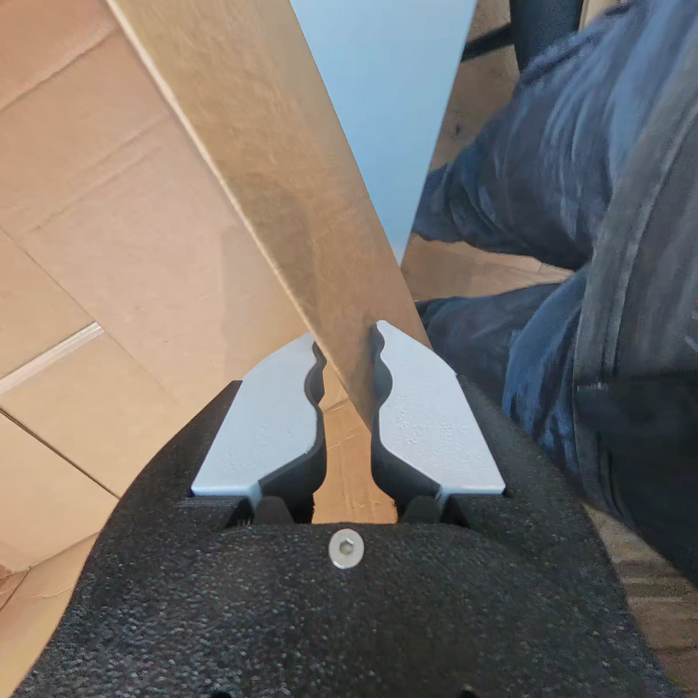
Input: Could you tell me how far apart the spot at pixel x=288, y=119 and the spot at pixel x=249, y=493 really are? Use a full sentence.
Output: The spot at pixel x=288, y=119 and the spot at pixel x=249, y=493 are 4.7 inches apart.
Input: Is it more than 2 inches from the camera to the spot at pixel x=201, y=415? Write 1 for yes and 0 for no.
Output: 1
Input: Find out if the spot at pixel x=199, y=121 is farther than 2 inches from the camera
Write 1 for yes and 0 for no.
Output: 1
Input: Is the spot at pixel x=490, y=249 less than 40 inches from the camera? Write 1 for yes and 0 for no.
Output: 1
Input: depth from camera for the spot at pixel x=249, y=493
Use a full sentence.
Output: Along the camera's viewing axis, the spot at pixel x=249, y=493 is 2.5 inches out.
